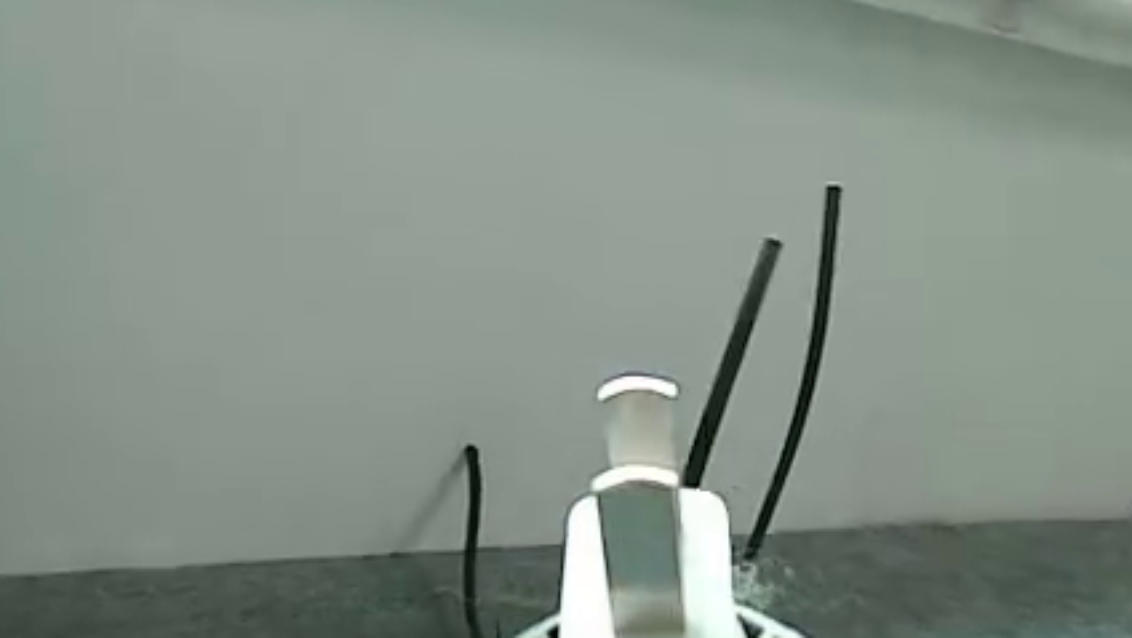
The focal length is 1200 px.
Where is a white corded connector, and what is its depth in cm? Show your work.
Pixel: (650, 633)
Edges: (559, 629), (740, 629)
Size in pixels = 740 − 559 = 181 px
Real size ≈ 1.8 cm
Depth = focal length × real size / size in pixels = 1200 × 1.8 / 181 = 11.9 cm
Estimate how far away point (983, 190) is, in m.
0.521
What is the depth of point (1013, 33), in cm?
47.3
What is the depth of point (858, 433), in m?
0.560
